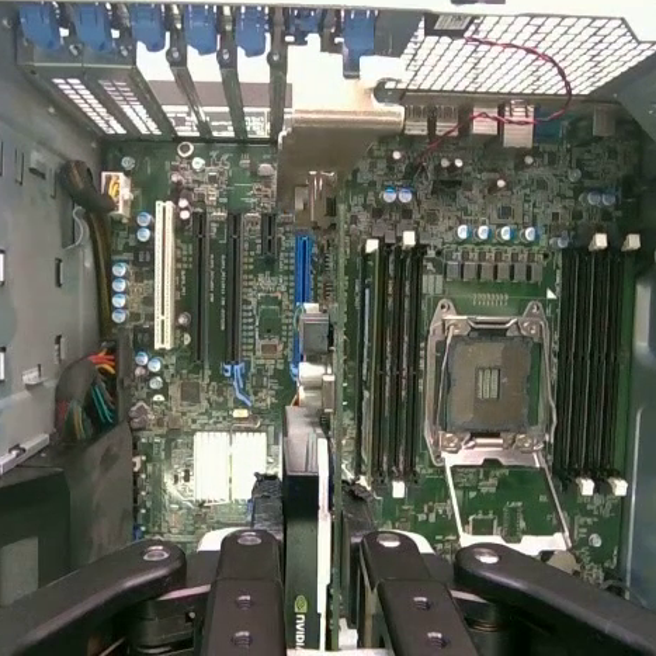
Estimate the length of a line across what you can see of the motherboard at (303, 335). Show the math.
Actual size ≈ 31.5 cm
Edges: (119, 327), (629, 350)
Apparent size = √((629 - 119)² + (350 - 327)²) = 511 px
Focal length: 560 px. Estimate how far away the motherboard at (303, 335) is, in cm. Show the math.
Distance = focal length · actual size / apparent size = 560 · 31.5 / 511 = 34.5 cm
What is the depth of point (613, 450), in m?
0.34
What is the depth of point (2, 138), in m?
0.21
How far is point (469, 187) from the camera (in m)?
0.34
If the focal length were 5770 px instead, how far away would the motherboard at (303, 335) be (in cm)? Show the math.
Distance = focal length · actual size / apparent size = 5770 · 31.5 / 511 = 355.7 cm
